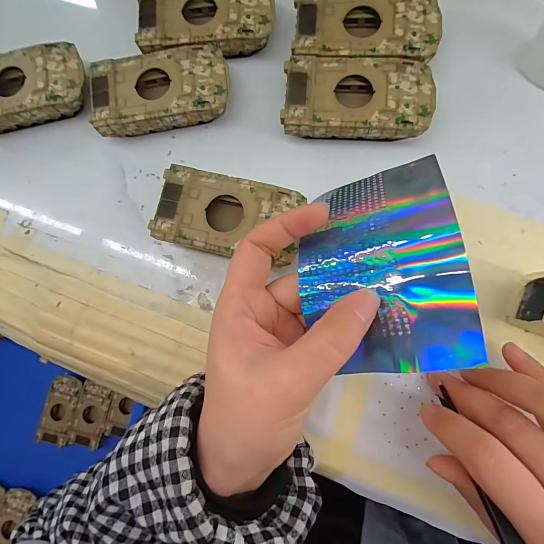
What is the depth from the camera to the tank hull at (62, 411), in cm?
49.9
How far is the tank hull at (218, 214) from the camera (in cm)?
22.3
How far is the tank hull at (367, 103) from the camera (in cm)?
22.6
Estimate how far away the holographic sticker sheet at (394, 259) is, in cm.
16.6
